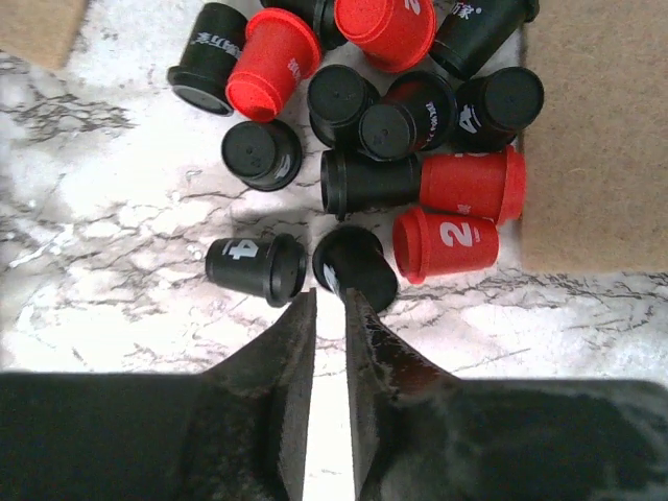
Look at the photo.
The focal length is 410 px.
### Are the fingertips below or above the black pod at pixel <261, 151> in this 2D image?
below

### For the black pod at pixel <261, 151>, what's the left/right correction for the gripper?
left: 2.6 centimeters

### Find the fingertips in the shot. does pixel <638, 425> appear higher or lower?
lower

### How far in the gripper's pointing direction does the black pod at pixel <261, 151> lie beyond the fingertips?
6.3 centimeters

